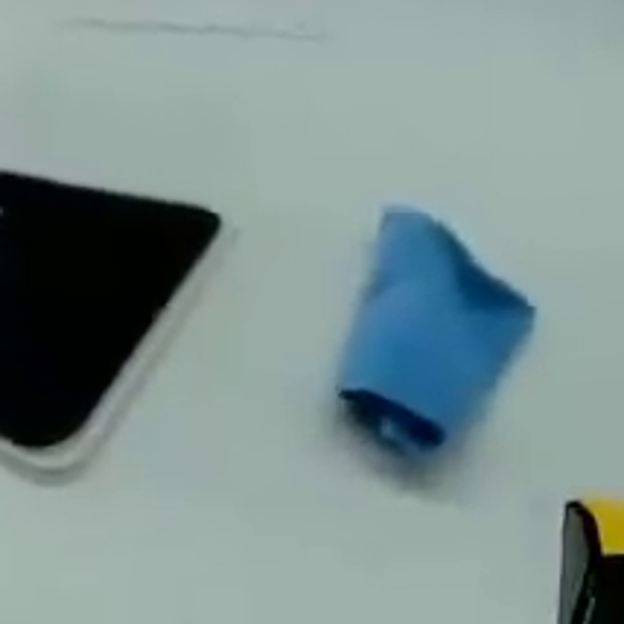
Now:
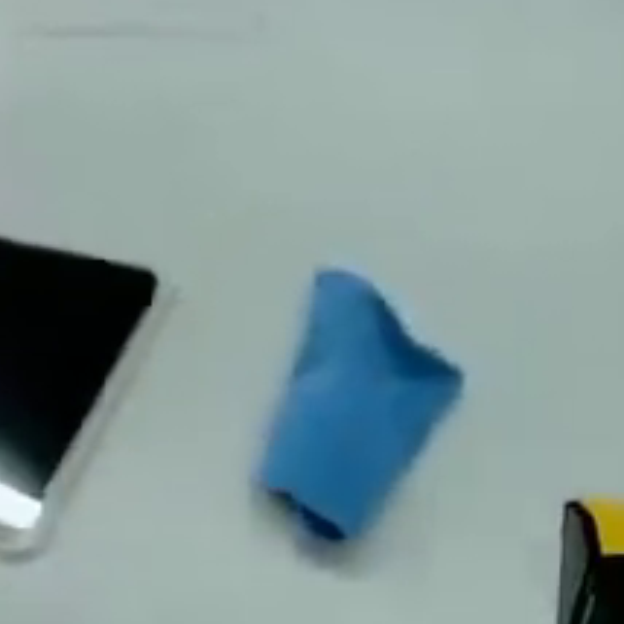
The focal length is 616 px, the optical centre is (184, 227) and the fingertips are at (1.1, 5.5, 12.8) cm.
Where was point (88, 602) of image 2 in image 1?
[129, 526]
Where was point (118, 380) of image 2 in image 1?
[177, 305]
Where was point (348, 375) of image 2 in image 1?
[423, 300]
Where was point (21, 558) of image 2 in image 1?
[61, 476]
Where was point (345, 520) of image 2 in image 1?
[442, 422]
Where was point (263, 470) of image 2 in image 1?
[341, 376]
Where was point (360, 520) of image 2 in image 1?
[450, 431]
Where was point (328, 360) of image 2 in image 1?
[401, 285]
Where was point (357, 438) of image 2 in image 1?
[437, 356]
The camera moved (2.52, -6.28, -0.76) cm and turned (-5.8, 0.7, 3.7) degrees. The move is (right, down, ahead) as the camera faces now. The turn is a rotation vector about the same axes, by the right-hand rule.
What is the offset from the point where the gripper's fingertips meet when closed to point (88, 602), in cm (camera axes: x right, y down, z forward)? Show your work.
Match in image 1: (129, 526)
Lens distortion: too large to triangulate
Estimated depth ≈ 20.6 cm
Right of the camera ≈ -3.7 cm
Down from the camera ≈ 14.6 cm
From the fingertips = (right, down, depth) - fingertips = (-3.7, 14.6, 20.6) - (1.1, 5.5, 12.8) = (-4.8, 9.1, 7.8) cm
Is that point where the fingertips would close? no
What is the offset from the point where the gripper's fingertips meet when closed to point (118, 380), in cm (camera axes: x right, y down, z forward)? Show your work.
Match in image 1: (177, 305)
Lens distortion: small
With the camera's turn undone = (177, 305) rotated by (5.8, -0.7, -3.7) degrees = (173, 243)
Disparity in y = 243 - 380 = -137 px
Pixels from centre = 243 - 227 = 16 px
Depth = (focal length · move down - pixels from centre · move ahead) / disparity = (616 · (-6.28) - 16 · (-0.76)) / (-137) = (-3868.48 - (-12.16)) / (-137) = -3856.32 / (-137) = 28.1 cm
Right of the camera ≈ -3.1 cm
Down from the camera ≈ 7.2 cm
From the fingertips = (right, down, depth) - fingertips = (-3.1, 7.2, 28.1) - (1.1, 5.5, 12.8) = (-4.2, 1.7, 15.3) cm
Is that point where the fingertips would close? no
